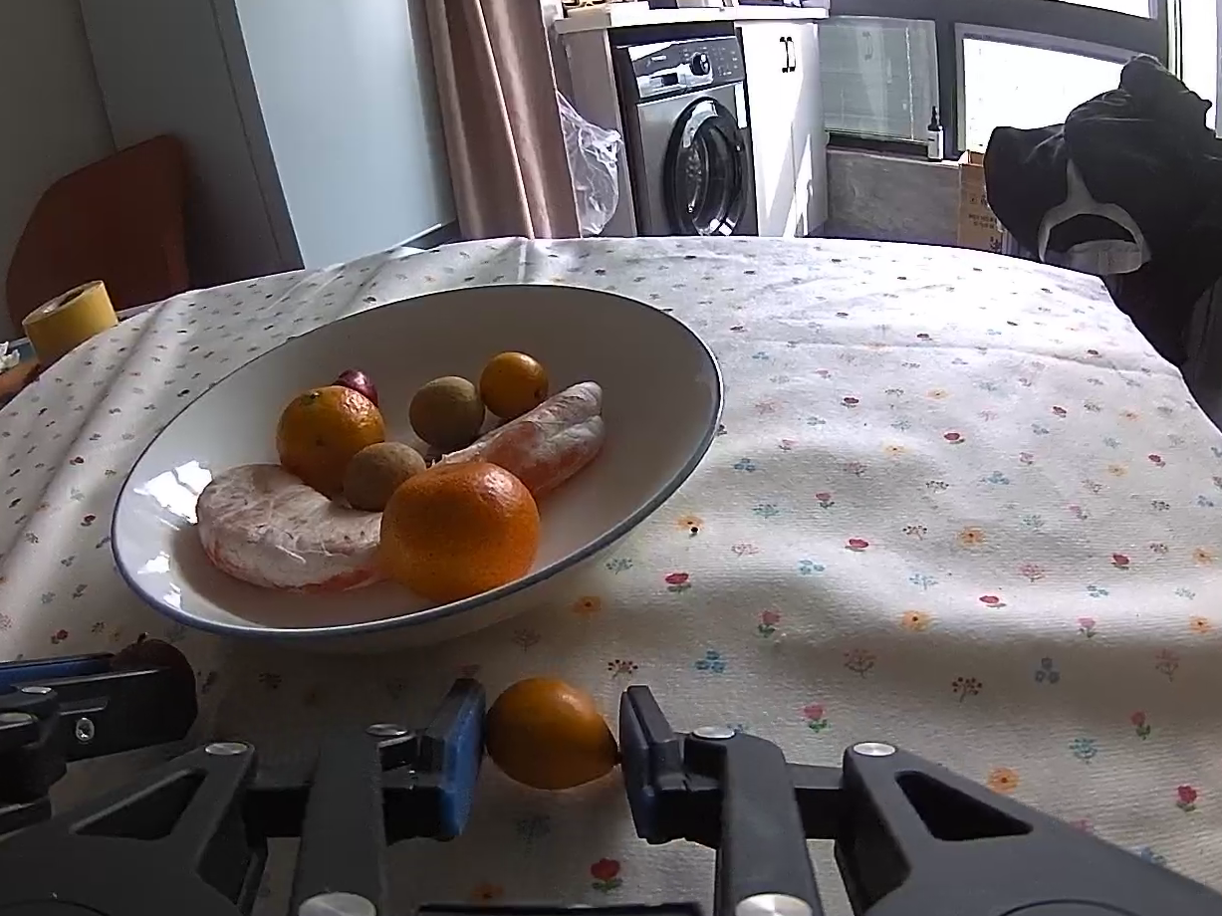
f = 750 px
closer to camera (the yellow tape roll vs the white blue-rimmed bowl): The white blue-rimmed bowl
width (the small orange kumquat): 2 cm
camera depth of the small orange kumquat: 13 cm
